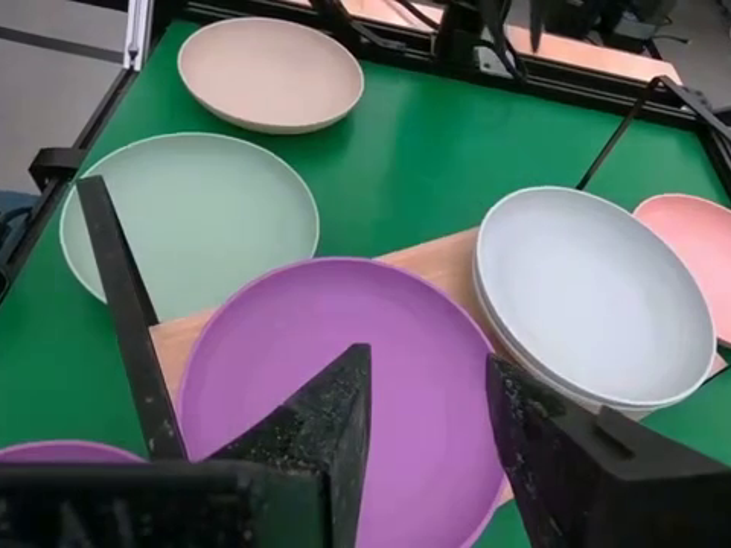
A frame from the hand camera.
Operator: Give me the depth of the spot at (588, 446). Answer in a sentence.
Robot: The z-distance from the camera to the spot at (588, 446) is 6.3 centimeters.
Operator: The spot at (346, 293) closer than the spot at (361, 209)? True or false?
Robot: true
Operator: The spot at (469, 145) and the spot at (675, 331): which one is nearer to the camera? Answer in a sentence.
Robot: Between the spot at (469, 145) and the spot at (675, 331), the one closer to the camera is the spot at (675, 331).
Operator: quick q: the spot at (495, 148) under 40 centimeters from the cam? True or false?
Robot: false
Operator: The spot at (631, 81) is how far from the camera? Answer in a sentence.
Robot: Relative to the camera, the spot at (631, 81) sits at a depth of 68.4 centimeters.
